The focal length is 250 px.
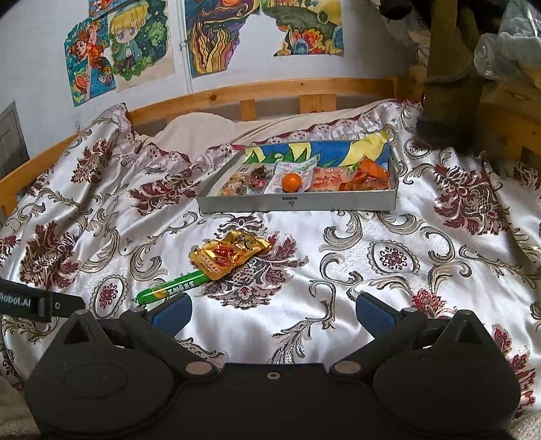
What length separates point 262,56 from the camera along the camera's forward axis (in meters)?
0.722

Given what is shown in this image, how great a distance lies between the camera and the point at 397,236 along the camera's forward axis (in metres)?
0.327

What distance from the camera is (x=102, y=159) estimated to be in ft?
1.820

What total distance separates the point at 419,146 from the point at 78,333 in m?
0.579

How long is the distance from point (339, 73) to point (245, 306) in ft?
2.637

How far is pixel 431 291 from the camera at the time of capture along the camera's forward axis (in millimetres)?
224

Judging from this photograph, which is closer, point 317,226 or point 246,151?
point 317,226

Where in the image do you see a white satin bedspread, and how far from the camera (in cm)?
(339, 271), 30.1 cm

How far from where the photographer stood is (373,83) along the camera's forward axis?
27.49 inches

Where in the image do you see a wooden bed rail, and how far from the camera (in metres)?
(271, 91), 0.733 metres

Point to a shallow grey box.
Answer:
[298,202]

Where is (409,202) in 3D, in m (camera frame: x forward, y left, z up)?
(0.384, -0.234, 0.032)

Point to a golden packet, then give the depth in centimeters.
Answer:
[228,254], 34.2 centimeters

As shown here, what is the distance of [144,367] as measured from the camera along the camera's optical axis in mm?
49

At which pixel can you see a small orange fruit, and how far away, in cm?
[291, 182], 41.8 cm

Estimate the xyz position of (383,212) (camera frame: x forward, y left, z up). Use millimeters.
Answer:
(374, -177, 14)

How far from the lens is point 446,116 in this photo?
0.373 metres

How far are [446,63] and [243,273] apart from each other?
524 mm

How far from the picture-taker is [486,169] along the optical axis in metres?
0.319

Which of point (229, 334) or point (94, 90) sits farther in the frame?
point (94, 90)

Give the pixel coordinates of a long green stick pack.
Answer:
(172, 288)

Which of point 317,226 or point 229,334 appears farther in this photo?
point 317,226

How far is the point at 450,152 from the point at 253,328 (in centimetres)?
48.1
